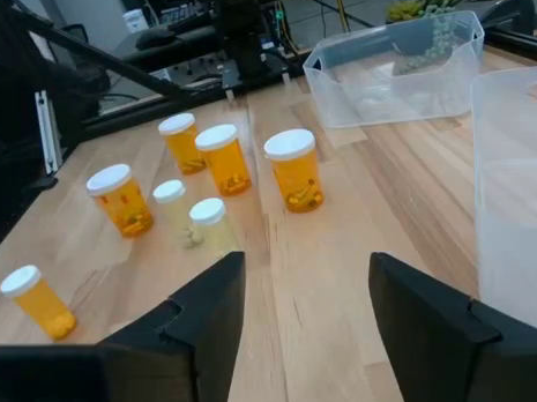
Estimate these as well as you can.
fingers-to-round white cap at column 21, row 280 vertical offset, gripper frame = down by 9 centimetres
